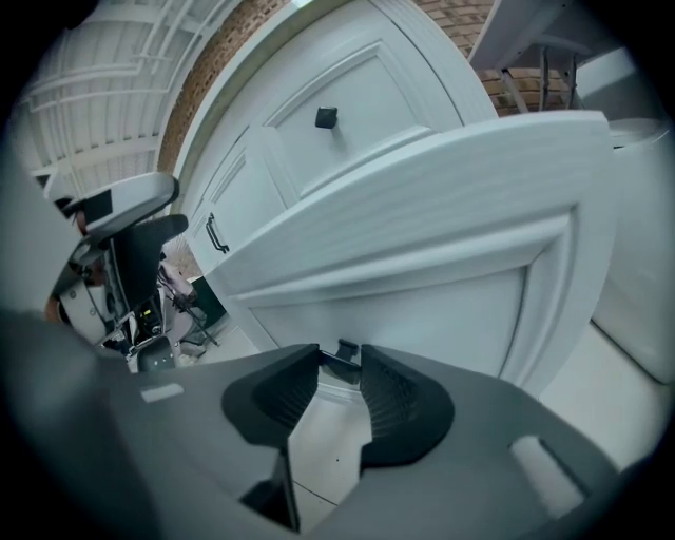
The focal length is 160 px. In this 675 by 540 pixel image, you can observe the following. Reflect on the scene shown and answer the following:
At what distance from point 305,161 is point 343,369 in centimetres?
26.8

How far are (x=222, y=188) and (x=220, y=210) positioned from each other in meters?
0.06

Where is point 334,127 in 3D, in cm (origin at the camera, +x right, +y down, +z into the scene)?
(-0.6, -19.4, 17.7)

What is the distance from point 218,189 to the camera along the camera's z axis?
31.9cm

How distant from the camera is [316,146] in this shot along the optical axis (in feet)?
0.65

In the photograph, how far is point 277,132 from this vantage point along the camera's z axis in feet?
0.67

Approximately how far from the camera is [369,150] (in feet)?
0.58

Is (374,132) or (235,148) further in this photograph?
(235,148)

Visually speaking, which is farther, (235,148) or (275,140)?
(235,148)

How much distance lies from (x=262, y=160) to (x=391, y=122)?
224 mm

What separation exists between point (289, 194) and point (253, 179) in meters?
0.10

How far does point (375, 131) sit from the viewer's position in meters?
0.16

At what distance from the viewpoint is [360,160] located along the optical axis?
0.609 feet

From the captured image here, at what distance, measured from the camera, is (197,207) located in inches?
15.59

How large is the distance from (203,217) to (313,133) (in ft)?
1.50

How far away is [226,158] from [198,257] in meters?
0.50

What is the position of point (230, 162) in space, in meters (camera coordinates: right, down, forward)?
(-0.236, -0.228, 0.269)

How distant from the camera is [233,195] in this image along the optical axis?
31.0 centimetres

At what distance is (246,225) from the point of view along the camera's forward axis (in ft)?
1.10

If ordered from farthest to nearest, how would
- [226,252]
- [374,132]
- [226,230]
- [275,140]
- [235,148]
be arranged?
[226,252], [226,230], [235,148], [275,140], [374,132]

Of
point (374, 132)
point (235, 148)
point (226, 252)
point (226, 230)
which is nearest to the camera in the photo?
point (374, 132)

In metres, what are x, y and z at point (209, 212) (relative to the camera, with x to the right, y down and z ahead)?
(-0.383, -0.163, 0.380)

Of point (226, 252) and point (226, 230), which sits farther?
point (226, 252)
